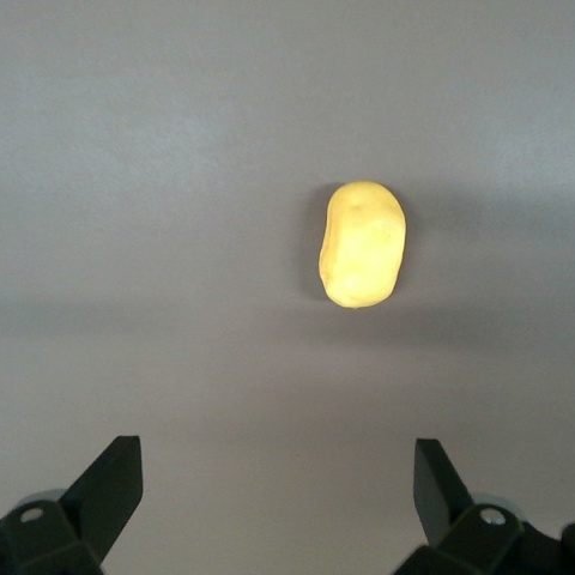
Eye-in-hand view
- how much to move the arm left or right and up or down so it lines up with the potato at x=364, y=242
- Right by 4.8 centimeters / up by 8.3 centimeters.
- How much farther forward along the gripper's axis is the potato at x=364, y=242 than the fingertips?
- Approximately 15.6 centimeters.
